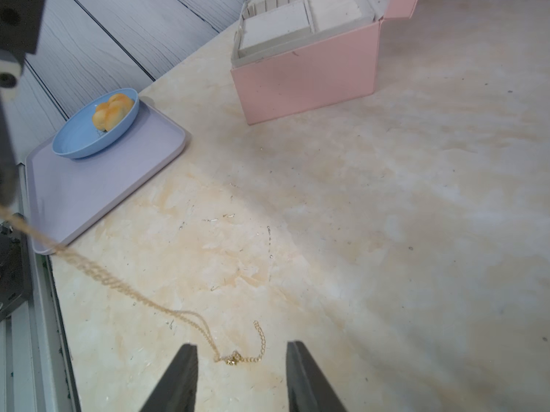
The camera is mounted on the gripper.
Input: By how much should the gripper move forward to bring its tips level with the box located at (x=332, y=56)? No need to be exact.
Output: 26 cm.
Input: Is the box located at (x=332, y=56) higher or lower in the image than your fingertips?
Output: Higher.
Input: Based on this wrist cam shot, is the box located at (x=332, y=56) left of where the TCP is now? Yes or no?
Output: No.
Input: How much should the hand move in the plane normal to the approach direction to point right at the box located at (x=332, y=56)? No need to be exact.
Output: Right by 10 cm and up by 11 cm.
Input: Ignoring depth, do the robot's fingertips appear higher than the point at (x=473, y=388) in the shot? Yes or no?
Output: Yes.
